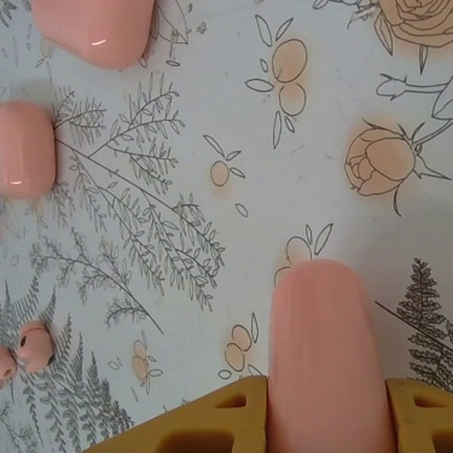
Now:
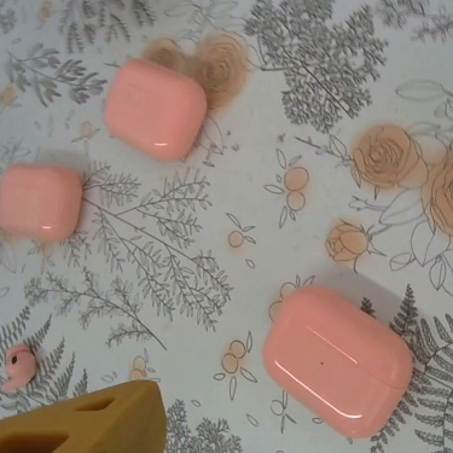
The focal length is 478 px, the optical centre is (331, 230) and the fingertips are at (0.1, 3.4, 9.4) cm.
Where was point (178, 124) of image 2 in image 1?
[113, 5]
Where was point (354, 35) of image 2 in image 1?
out of view
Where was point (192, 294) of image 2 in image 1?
[180, 258]
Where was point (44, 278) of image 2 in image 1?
[42, 243]
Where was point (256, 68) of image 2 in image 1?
out of view
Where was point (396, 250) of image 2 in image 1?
out of view
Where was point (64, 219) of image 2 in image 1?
[36, 169]
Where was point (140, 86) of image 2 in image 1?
out of view
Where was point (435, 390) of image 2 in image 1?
out of view
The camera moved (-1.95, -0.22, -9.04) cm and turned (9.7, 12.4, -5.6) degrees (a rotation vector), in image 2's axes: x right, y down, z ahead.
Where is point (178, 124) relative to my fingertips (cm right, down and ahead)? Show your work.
Same point in image 1: (113, 5)
Lens distortion: small
Without the rotation = (113, 5) rotated by (-9.7, -12.4, 5.6) degrees = (16, 51)
Disparity in x = 16 - 178 = -162 px
Pixels from centre = 16 - 331 = -315 px
Depth = (focal length · move right - pixels from centre · move ahead) / disparity = (478 · (-1.95) - (-315) · (-9.04)) / (-162) = (-932.1 - 2847.6) / (-162) = -3779.7 / (-162) = 23.3 cm
Right of the camera = (x - centre x) · depth / focal length = (178 - 331) · 23.3 / 478 = -7.5 cm
Down from the camera = (y - centre y) · depth / focal length = (124 - 230) · 23.3 / 478 = -5.2 cm
From the fingertips = (right, down, depth) - fingertips = (-7.5, -5.2, 23.3) - (0.1, 3.4, 9.4) = (-7.6, -8.6, 13.9) cm
Between the fingers? no
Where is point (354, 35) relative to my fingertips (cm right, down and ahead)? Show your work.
Same point in image 1: out of view, so can't triangulate
Depth by eye ≈ 21.2 cm
Right of the camera = (x - centre x) · depth / focal length = (354 - 331) · 21.2 / 478 = 1.0 cm
Down from the camera = (y - centre y) · depth / focal length = (35 - 230) · 21.2 / 478 = -8.6 cm
From the fingertips = (right, down, depth) - fingertips = (1.0, -8.6, 21.2) - (0.1, 3.4, 9.4) = (0.9, -12.0, 11.8) cm
Between the fingers? no
